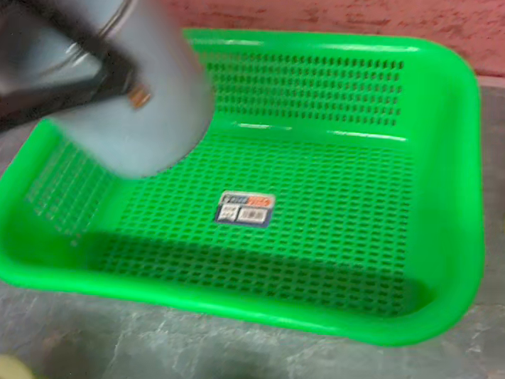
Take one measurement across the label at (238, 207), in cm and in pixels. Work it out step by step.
Physical size ≈ 5.4 cm
Edge pixels: (217, 206), (272, 211)
Size in the image = √((272 − 217)² + (211 − 206)²) = 55 px
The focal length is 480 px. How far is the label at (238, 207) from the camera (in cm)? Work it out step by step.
Depth = focal length × physical size ÷ size in the image = 480 × 5.4 ÷ 55 = 47.1 cm
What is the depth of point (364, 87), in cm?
46.9
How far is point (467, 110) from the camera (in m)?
0.382
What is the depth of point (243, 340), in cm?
39.3
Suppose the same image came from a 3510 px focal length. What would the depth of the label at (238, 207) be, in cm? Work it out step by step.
Depth = focal length × physical size ÷ size in the image = 3510 × 5.4 ÷ 55 = 344.6 cm
